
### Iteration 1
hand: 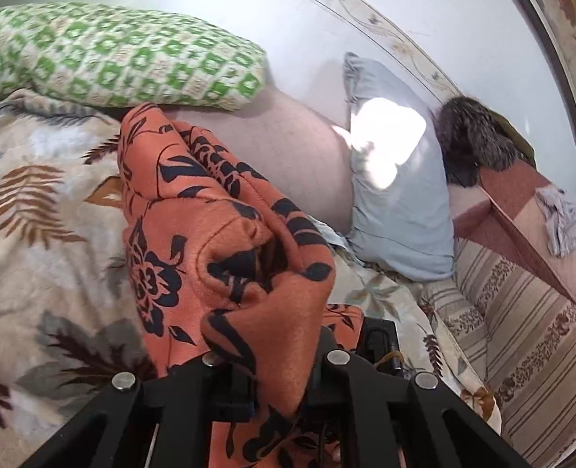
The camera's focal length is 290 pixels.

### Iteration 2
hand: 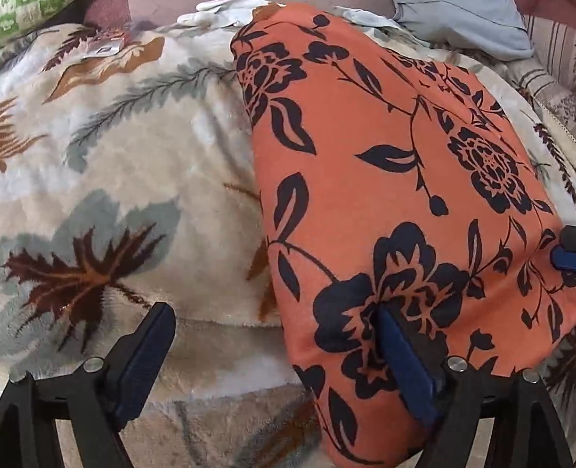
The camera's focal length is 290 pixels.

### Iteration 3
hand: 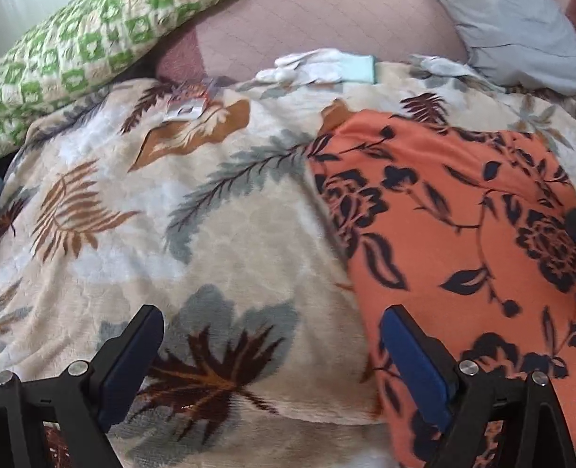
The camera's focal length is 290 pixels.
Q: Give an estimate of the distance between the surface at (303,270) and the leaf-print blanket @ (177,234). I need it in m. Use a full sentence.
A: A string stretched from the surface at (303,270) to the leaf-print blanket @ (177,234) would measure 0.105 meters.
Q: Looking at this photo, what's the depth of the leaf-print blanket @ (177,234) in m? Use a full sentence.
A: The camera's distance to the leaf-print blanket @ (177,234) comes out to 0.220 meters.
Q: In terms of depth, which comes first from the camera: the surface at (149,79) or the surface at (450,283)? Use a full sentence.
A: Looking at the surface at (149,79) and the surface at (450,283), the camera sits closer to the surface at (450,283).
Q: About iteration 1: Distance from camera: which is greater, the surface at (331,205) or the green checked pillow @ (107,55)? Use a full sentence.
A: Of the surface at (331,205) and the green checked pillow @ (107,55), the more distant from the viewpoint is the surface at (331,205).
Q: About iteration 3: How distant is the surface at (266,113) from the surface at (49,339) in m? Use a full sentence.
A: The distance of the surface at (49,339) from the surface at (266,113) is about 0.308 meters.
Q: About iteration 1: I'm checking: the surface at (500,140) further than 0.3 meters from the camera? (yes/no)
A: Yes.
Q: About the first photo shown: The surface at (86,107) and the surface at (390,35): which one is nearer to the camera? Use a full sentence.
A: Measured from the camera, the closer of the surface at (86,107) and the surface at (390,35) is the surface at (86,107).
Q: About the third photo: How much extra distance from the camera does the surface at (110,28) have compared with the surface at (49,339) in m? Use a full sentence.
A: Along the optical axis, the surface at (110,28) is offset behind the surface at (49,339) by 0.098 meters.
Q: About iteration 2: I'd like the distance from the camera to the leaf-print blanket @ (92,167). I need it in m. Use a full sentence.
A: Seen from the camera, the leaf-print blanket @ (92,167) lies at a depth of 0.168 meters.
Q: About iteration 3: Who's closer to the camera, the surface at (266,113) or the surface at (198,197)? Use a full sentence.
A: Depth-wise, of the surface at (266,113) and the surface at (198,197), the nearer is the surface at (198,197).
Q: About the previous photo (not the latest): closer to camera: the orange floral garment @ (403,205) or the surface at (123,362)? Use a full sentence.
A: Comparing the orange floral garment @ (403,205) and the surface at (123,362), the smaller distance from the camera belongs to the surface at (123,362).
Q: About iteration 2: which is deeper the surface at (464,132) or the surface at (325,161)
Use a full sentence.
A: Between the surface at (464,132) and the surface at (325,161), the more distant from the lens is the surface at (464,132).
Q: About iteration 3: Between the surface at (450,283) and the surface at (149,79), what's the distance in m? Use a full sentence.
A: The vector from the surface at (450,283) to the surface at (149,79) has a length of 0.464 meters.
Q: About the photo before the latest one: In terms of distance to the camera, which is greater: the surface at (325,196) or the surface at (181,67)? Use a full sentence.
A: Comparing the surface at (325,196) with the surface at (181,67), the object at greater depth is the surface at (181,67).
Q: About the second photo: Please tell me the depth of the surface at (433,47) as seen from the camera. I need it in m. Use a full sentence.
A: The camera is separated from the surface at (433,47) by 0.356 meters.
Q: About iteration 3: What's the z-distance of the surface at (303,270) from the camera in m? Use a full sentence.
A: In camera coordinates, the surface at (303,270) has a depth of 0.194 meters.
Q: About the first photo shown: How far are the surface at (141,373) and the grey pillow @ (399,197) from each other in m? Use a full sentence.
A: The direct distance between the surface at (141,373) and the grey pillow @ (399,197) works out to 0.554 meters.
